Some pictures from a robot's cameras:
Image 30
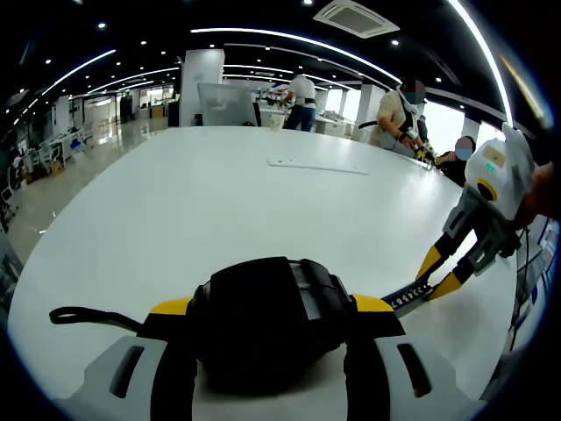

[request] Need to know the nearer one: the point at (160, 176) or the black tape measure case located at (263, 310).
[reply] The black tape measure case located at (263, 310)
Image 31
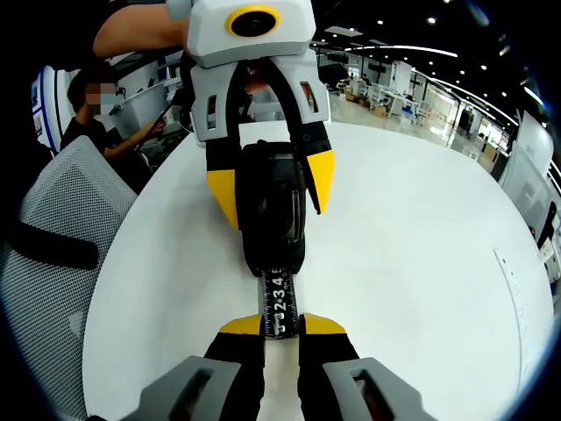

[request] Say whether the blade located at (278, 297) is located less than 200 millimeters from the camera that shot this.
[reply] Yes
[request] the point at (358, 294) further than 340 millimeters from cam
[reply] No
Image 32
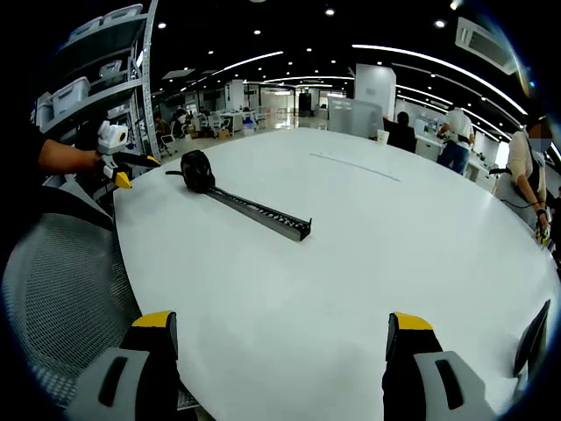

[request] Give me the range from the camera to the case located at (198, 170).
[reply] 346 millimeters
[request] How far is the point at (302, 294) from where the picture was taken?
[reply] 185 millimeters
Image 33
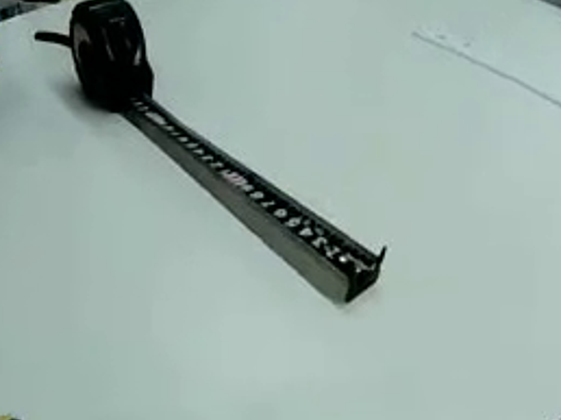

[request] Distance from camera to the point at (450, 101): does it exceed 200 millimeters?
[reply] Yes
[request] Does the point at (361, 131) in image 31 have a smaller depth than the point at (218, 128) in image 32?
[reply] Yes
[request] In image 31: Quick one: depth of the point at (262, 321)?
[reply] 98 millimeters
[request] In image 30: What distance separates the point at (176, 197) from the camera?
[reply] 287 millimeters
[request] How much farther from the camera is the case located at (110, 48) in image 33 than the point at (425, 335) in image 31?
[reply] 222 millimeters
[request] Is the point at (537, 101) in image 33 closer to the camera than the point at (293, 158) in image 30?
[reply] Yes
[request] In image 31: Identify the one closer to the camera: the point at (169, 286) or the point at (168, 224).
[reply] The point at (169, 286)
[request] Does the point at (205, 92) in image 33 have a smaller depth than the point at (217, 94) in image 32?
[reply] Yes
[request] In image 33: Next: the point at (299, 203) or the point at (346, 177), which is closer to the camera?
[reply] The point at (299, 203)
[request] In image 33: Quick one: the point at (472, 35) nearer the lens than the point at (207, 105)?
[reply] No
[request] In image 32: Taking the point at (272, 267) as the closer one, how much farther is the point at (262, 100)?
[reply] 4785 millimeters
